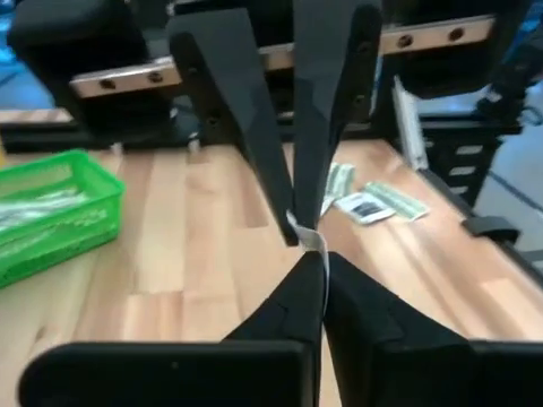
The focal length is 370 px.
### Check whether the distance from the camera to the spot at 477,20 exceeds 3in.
yes

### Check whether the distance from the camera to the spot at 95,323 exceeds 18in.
no

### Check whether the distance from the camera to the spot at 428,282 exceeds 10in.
yes

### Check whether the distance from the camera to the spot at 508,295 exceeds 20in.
no

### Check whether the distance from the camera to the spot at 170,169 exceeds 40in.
no

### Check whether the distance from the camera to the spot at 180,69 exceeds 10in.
no

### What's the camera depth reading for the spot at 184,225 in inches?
16in

